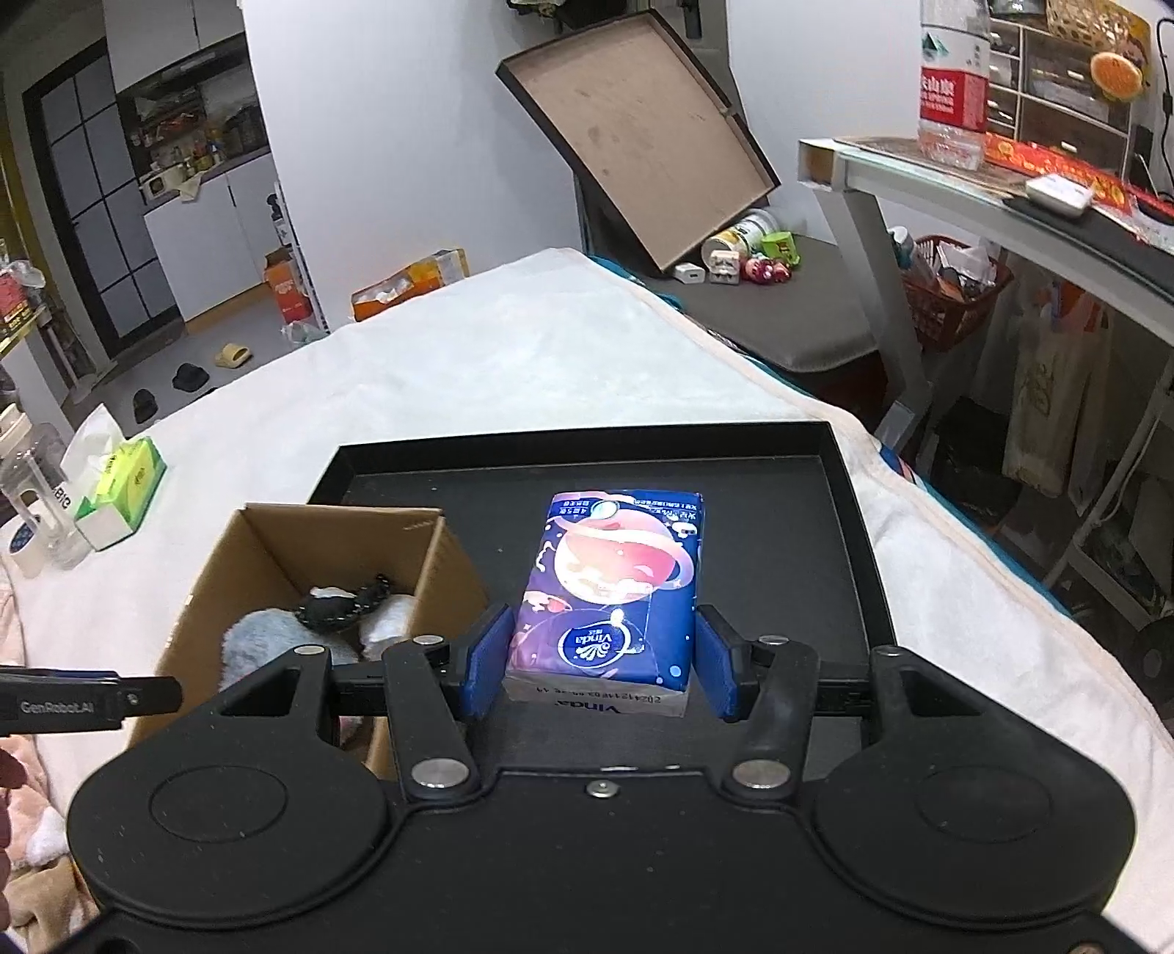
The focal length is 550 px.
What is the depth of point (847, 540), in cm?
34.7
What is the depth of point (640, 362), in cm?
54.7
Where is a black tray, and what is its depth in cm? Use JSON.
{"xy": [789, 564], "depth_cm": 34.6}
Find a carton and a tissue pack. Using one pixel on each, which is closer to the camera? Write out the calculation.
Carton: pixel (275, 551), depth ≈ 31.8 cm
Tissue pack: pixel (605, 617), depth ≈ 12.7 cm
Comparison: 12.7 < 31.8
Answer: tissue pack
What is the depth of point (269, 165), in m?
1.898
